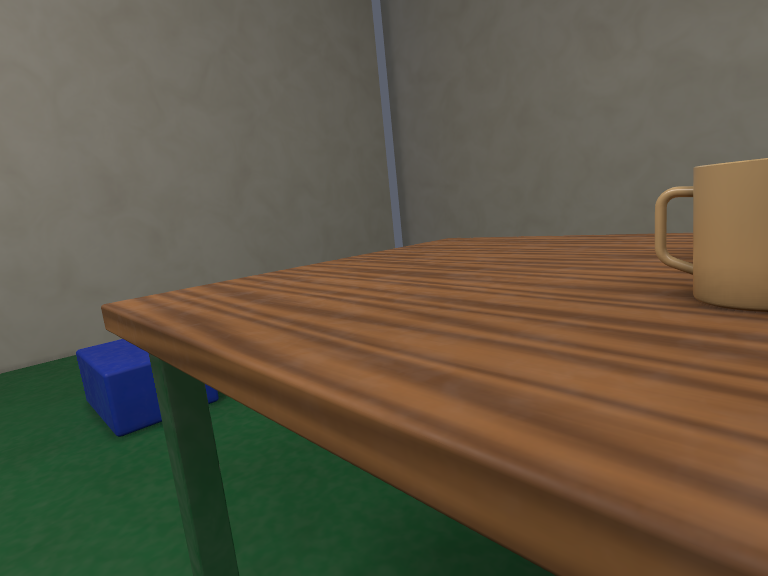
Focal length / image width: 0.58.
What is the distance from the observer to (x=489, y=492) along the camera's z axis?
8.82 inches

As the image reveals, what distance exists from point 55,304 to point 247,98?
8.444 feet

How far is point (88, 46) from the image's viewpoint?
3.65 m

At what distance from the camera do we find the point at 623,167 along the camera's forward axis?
436.0cm

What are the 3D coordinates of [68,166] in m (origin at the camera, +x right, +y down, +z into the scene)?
(-2.503, -0.964, 3.615)

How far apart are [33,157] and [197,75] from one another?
156.3cm

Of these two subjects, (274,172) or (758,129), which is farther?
(274,172)

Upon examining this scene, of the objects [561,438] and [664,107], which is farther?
[664,107]

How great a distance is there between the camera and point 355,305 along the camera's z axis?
0.60 meters

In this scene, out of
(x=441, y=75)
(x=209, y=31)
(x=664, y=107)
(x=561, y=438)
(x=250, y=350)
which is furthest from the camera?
(x=441, y=75)

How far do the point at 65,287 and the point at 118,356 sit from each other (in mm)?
1800

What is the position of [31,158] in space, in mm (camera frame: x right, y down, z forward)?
(-2673, -982, 3455)

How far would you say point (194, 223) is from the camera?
4309 mm

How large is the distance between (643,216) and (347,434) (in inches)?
188.15

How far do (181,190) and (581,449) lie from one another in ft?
14.95

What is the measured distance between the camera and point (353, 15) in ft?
17.78

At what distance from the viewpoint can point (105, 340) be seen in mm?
3866

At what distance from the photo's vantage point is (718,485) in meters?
0.18

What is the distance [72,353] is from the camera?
12.176 feet

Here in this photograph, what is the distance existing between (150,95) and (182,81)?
334mm

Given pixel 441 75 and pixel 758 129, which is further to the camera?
pixel 441 75

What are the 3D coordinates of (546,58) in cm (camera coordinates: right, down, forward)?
(167.1, -236.1, 468.6)

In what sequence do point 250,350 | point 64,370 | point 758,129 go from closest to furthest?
point 250,350, point 64,370, point 758,129
